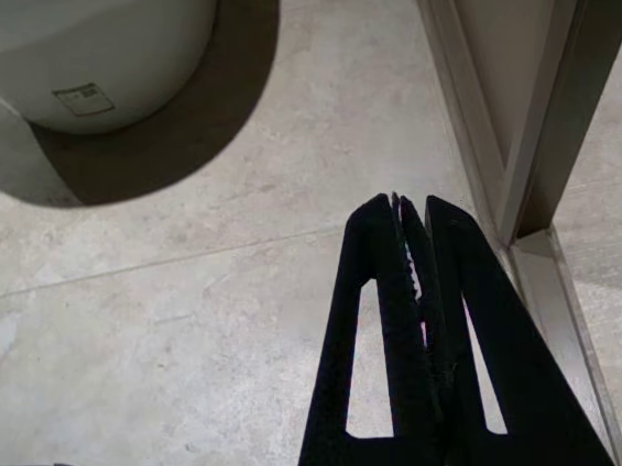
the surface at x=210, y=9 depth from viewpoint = 33.9 in.
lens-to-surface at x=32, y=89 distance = 29.6 in.
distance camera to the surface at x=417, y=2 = 34.2 in.
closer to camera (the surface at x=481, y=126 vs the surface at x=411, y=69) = The surface at x=481, y=126.
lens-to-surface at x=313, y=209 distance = 30.7 in.
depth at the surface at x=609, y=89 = 30.1 in.
